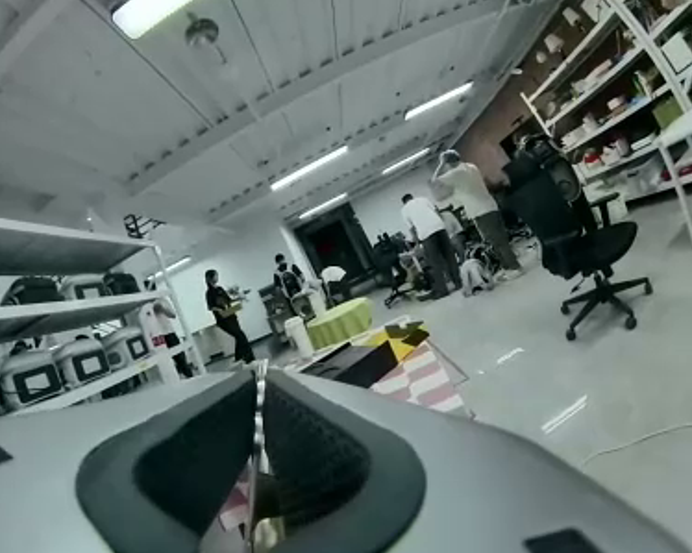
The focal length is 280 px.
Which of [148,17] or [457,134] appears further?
[457,134]

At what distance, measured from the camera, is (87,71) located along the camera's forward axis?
39.96 inches

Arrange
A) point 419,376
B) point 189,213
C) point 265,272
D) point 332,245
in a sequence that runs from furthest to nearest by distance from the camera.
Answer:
1. point 332,245
2. point 265,272
3. point 189,213
4. point 419,376

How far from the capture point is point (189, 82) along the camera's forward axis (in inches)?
66.91

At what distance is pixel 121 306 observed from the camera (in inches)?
56.45

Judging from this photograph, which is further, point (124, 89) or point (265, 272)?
point (265, 272)

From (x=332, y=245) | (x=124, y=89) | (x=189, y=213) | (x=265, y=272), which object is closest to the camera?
(x=124, y=89)

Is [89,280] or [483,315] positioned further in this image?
[483,315]

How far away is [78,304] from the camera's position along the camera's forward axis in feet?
3.35

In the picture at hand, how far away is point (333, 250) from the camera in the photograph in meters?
6.01

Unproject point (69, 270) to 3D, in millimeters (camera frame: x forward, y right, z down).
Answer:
(1452, -2061, 37)

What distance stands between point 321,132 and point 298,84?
145.8 centimetres

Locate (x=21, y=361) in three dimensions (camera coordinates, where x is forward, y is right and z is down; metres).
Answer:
(0.746, -1.473, 0.501)

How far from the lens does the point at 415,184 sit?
19.483ft

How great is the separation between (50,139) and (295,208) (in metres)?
4.35

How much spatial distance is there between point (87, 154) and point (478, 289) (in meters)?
4.84

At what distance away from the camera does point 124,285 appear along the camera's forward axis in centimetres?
166.5

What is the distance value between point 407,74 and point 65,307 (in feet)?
14.87

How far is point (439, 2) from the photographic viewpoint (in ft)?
7.22

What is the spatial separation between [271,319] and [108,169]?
12.674 ft

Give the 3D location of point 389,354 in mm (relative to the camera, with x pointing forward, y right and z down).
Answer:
(841, 130, 226)

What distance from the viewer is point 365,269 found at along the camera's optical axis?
6.02 metres

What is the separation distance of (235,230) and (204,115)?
9.609 feet
